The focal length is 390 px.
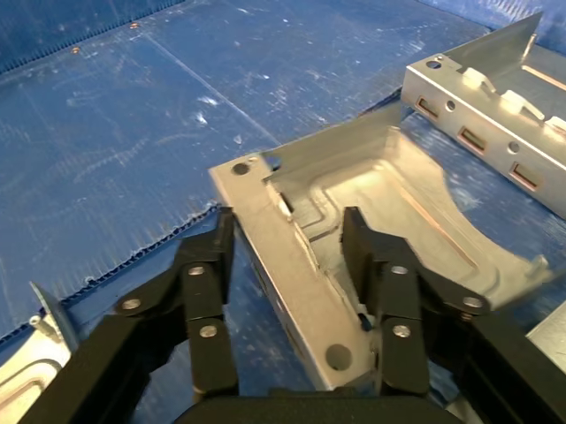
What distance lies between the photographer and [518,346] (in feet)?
0.294

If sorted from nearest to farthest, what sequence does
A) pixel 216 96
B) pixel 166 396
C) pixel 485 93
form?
1. pixel 166 396
2. pixel 485 93
3. pixel 216 96

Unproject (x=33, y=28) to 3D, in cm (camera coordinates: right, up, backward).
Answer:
(-19.5, 14.3, -29.1)

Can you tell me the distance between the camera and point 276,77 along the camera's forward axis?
0.873 feet

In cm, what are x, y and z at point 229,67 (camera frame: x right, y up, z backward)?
(-3.9, 10.4, -27.7)

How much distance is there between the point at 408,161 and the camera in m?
0.209

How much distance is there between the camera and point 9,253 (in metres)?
0.188

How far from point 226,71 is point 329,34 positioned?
3.45 inches

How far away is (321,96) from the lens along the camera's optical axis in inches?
9.81

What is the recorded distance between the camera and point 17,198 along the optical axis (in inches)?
8.29

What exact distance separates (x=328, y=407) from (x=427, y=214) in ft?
0.451

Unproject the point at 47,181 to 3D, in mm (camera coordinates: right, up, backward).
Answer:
(-137, 18, -217)

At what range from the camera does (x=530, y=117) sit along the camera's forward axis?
18.9 cm

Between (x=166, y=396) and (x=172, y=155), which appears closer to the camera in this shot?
(x=166, y=396)

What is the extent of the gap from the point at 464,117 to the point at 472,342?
14.2 centimetres

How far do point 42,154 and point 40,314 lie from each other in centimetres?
11.3

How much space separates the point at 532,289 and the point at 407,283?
0.265ft

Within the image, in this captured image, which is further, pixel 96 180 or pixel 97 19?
pixel 97 19

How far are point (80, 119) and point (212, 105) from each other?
0.089 metres

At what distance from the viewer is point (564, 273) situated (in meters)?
0.162

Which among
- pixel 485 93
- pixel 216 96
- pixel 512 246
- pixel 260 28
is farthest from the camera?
pixel 260 28

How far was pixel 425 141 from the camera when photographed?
218 millimetres

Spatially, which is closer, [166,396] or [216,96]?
[166,396]
